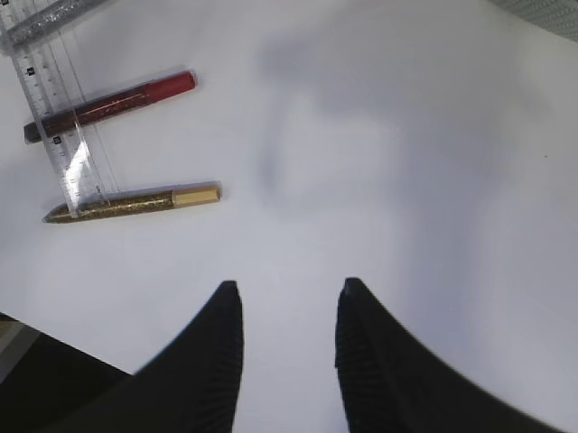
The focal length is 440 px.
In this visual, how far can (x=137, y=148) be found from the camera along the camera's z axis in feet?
1.06

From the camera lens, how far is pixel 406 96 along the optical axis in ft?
1.00

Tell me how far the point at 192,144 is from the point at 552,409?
1.059 ft

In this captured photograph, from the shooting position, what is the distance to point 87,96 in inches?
12.71

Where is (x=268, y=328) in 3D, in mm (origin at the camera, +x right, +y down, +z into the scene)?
(-17, 97, 334)

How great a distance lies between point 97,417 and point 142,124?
28.5 centimetres

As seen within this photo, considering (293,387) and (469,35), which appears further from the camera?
(293,387)

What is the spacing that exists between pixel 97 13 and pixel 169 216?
15.1 centimetres

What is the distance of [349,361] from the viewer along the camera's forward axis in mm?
102

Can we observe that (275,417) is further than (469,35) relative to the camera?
Yes

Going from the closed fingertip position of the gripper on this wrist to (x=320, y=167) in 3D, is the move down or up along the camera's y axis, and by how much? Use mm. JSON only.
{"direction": "up", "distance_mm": 48}

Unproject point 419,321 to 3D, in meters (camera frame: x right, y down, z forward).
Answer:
(0.093, 0.089, 0.323)

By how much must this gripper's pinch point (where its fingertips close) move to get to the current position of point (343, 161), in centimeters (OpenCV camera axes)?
(3.8, -5.2, 19.2)

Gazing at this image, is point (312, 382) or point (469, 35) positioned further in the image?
point (312, 382)

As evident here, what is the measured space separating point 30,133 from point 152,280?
0.14 metres

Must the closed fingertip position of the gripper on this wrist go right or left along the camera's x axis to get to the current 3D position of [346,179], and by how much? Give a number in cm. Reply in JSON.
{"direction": "right", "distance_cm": 4.1}

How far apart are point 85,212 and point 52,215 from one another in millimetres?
26

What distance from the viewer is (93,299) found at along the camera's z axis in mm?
343

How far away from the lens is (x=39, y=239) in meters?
0.34

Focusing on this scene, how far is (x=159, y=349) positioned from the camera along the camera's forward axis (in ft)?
1.13

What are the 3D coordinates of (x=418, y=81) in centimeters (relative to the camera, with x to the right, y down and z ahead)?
(8.7, -8.0, 30.2)

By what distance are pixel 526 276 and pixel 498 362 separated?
0.07 metres

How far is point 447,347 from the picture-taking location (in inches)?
12.72

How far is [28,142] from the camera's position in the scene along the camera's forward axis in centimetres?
33.1

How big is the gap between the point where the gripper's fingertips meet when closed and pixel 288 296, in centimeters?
21.3
